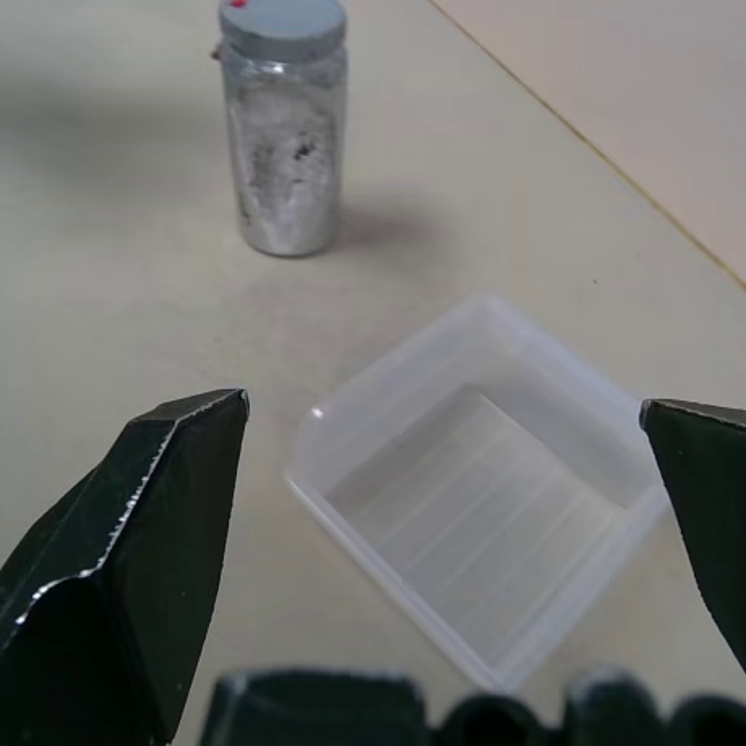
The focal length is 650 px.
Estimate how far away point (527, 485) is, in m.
0.250
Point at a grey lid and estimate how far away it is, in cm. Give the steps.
Position in the image: (274, 20)
Edge pixels: (221, 21), (344, 21)
Size in pixels = 344 - 221 = 123 px
True size ≈ 4.7 cm
Depth = focal length * true size / size in pixels = 650 * 4.7 / 123 = 24.8 cm
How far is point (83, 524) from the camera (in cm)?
6.2
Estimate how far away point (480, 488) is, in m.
0.247
